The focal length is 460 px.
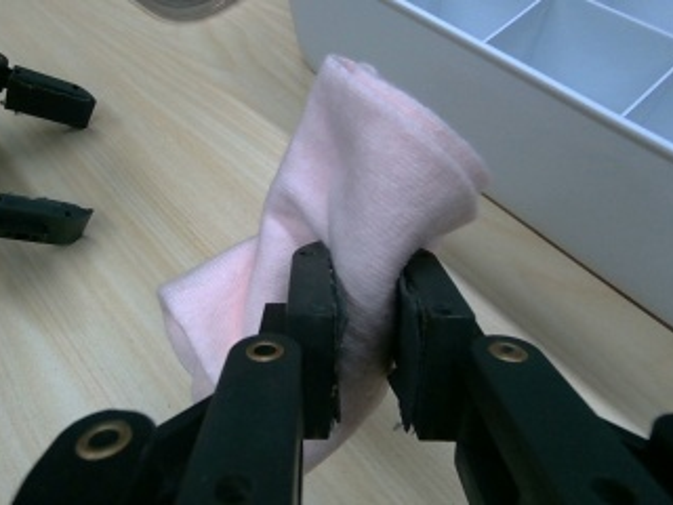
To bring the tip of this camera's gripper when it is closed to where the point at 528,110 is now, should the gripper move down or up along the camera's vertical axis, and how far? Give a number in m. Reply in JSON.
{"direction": "up", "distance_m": 0.055}

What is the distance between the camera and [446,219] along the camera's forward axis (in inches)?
3.29

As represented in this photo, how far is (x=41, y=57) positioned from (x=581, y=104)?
1.064 ft

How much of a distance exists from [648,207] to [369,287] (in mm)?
115

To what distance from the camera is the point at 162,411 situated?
18.1 centimetres

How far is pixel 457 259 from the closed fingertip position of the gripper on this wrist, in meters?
0.10

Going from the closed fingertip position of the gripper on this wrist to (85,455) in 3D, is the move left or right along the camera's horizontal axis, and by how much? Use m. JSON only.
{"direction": "left", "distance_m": 0.034}

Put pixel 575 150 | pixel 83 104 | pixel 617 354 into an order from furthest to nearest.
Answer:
1. pixel 83 104
2. pixel 617 354
3. pixel 575 150

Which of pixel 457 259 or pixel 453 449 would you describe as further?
pixel 457 259

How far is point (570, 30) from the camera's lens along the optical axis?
0.691ft

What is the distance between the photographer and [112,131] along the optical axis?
0.26 meters

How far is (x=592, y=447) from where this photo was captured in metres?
0.05

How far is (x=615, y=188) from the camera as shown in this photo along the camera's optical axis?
153 millimetres

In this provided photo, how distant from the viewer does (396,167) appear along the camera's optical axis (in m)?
0.08

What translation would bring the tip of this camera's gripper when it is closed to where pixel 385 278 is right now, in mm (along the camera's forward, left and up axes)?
(-28, -4, 2)

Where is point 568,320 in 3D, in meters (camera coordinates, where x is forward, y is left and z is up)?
(0.189, -0.095, -0.028)

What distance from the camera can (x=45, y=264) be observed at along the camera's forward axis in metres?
0.22

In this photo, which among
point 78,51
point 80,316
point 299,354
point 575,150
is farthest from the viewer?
point 78,51

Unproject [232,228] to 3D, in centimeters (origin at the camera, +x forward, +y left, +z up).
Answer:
(22.1, 5.1, 1.2)

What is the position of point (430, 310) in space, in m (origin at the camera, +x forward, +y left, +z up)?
(0.073, -0.015, -0.009)

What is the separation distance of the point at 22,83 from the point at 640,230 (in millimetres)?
289

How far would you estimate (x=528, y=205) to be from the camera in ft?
0.65

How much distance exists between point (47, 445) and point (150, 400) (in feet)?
0.14

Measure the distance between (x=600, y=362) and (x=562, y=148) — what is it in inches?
3.38

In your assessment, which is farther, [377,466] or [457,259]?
[457,259]

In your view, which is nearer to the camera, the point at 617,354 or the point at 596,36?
the point at 617,354
